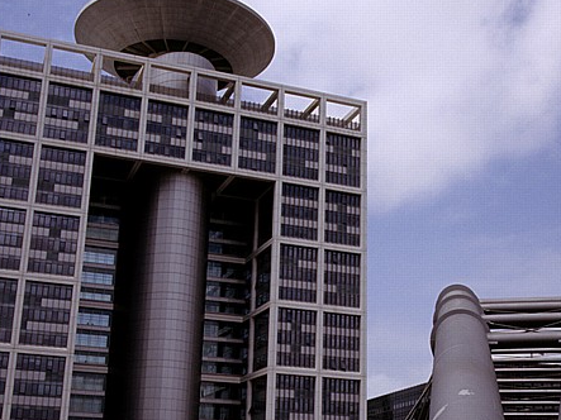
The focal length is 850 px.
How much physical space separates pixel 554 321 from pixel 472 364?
9.04 metres

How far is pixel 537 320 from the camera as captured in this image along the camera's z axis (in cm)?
3691

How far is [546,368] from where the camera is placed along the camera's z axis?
4186 cm

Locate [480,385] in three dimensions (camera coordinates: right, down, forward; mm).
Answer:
(6731, 5904, 28423)

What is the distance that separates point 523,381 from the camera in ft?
145

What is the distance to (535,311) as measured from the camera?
38.3 m

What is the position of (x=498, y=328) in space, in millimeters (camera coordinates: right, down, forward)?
(10260, 5585, 39893)

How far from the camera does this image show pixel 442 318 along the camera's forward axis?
34.2 meters

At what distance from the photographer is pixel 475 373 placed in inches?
1138

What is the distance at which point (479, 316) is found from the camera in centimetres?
3358

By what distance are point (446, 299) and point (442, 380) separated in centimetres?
655

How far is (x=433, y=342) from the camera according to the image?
35443mm

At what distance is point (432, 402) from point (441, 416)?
2.16 metres

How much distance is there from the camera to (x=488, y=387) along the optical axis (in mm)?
28481

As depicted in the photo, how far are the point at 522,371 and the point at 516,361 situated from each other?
1510mm

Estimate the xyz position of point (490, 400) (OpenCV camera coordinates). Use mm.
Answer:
(6945, 6299, 27891)
